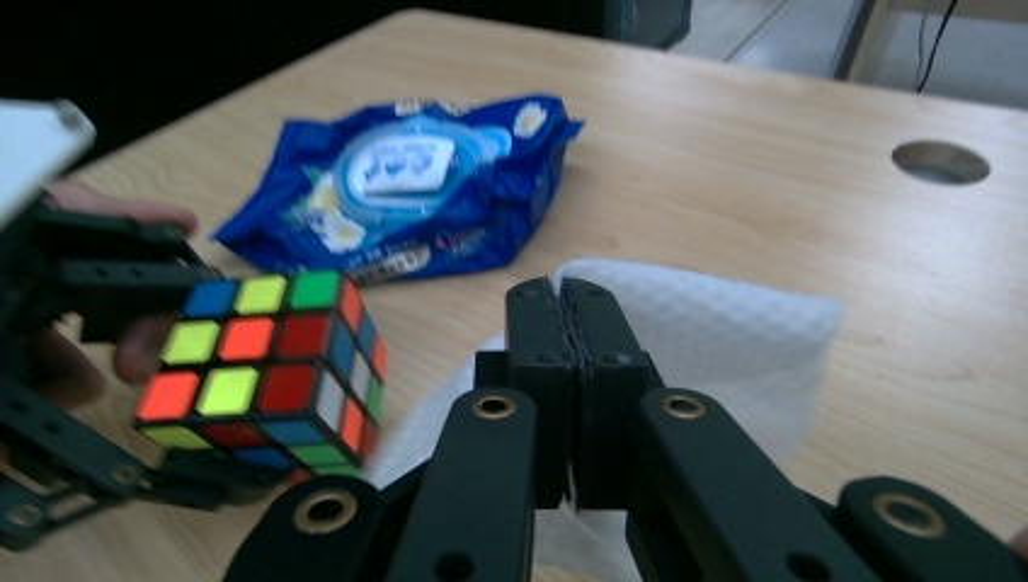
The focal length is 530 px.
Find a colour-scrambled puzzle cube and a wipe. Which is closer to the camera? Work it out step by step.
Colour-scrambled puzzle cube: at (263, 394), depth ≈ 15.3 cm
Wipe: at (406, 192), depth ≈ 31.6 cm
Depths: 15.3 < 31.6
Closer to the camera: colour-scrambled puzzle cube
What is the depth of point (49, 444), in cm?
14.4
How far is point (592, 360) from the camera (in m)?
0.076
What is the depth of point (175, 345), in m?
0.167
